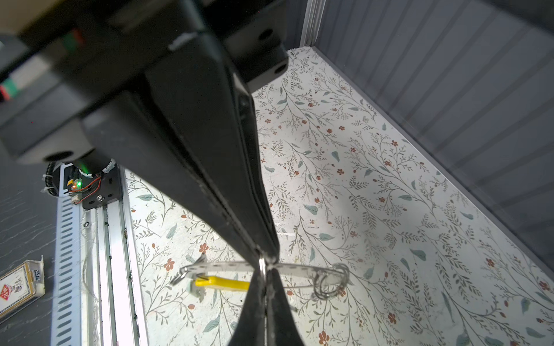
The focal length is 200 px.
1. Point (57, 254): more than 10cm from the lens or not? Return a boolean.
true
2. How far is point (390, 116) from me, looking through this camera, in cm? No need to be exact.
64
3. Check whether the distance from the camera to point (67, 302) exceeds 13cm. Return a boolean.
true
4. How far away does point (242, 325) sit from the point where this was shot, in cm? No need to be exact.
6
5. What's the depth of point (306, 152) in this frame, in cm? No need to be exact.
51
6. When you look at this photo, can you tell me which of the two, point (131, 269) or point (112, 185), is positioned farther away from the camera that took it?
point (112, 185)
